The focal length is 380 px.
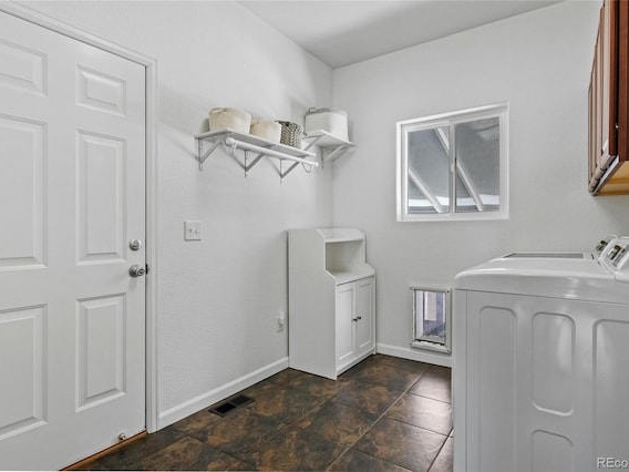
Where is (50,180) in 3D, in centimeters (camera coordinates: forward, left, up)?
(164, 114, 24)

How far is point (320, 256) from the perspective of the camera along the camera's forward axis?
2.79 metres

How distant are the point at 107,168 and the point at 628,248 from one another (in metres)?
2.24

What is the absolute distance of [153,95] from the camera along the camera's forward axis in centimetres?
202

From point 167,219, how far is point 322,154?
1.76 meters

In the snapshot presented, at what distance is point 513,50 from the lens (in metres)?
2.69

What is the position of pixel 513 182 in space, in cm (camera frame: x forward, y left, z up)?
(271, -142, 38)

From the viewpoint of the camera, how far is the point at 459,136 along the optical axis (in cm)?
303

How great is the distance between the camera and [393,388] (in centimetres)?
256

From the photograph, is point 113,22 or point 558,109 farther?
point 558,109

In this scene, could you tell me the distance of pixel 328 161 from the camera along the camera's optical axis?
348 cm

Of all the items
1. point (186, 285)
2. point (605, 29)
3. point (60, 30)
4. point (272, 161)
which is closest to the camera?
point (605, 29)

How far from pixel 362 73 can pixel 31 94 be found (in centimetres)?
256

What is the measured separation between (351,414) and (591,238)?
1899 millimetres

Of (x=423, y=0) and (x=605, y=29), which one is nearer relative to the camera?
(x=605, y=29)

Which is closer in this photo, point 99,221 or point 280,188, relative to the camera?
point 99,221

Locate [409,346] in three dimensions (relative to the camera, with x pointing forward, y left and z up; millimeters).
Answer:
(3139, -787, -916)

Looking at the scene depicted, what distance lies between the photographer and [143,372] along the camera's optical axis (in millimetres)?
2008

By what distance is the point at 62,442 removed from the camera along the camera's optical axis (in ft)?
5.54

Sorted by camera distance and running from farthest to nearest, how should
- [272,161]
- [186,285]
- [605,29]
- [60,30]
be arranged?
[272,161] → [186,285] → [60,30] → [605,29]

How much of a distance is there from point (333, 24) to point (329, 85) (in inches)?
28.6

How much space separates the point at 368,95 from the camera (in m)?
3.34

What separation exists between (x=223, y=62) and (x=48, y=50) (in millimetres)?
1035
